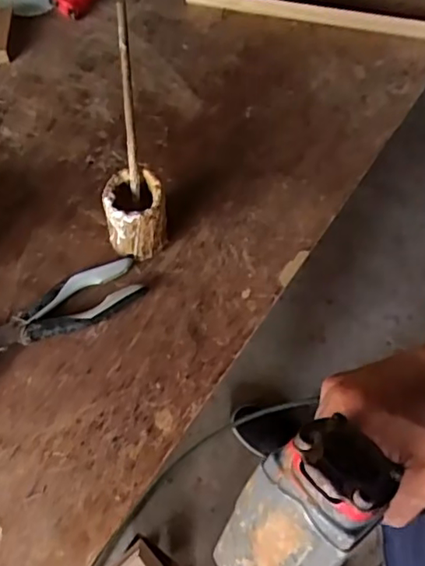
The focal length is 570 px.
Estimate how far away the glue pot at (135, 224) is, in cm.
61.2
